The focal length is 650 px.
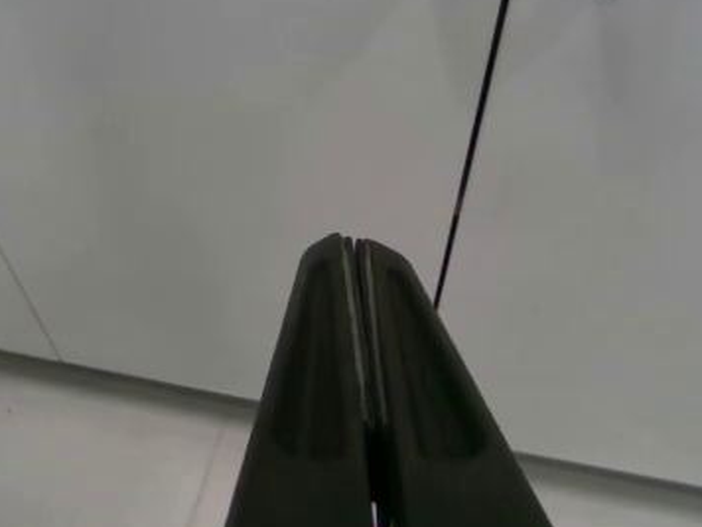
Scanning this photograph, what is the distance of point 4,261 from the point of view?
584 mm

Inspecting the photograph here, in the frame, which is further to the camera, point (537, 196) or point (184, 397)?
point (184, 397)

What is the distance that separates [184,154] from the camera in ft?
1.495

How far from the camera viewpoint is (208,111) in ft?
1.396

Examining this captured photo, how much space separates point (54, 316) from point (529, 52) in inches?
20.48

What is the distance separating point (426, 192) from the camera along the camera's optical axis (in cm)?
45.4

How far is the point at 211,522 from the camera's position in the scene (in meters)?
0.708

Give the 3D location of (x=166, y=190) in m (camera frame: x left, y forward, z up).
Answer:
(0.142, 0.485, 0.056)

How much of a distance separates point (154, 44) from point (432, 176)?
0.199 meters

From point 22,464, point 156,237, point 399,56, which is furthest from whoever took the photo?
point 22,464

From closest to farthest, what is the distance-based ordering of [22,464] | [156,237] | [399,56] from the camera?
[399,56]
[156,237]
[22,464]

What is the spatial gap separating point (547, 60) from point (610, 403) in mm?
376

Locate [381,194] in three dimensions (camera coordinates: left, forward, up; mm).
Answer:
(-21, 460, 49)

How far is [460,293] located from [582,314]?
98 millimetres

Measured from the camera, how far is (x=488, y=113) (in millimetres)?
400

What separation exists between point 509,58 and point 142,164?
265 millimetres

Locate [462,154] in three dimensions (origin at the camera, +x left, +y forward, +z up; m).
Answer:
(-0.072, 0.428, 0.071)

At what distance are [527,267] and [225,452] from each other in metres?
0.448

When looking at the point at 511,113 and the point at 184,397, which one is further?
the point at 184,397

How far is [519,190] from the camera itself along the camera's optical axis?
1.446 ft

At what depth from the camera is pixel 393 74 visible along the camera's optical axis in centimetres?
38.9

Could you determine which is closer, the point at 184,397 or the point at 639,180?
the point at 639,180

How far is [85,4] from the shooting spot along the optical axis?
0.377m
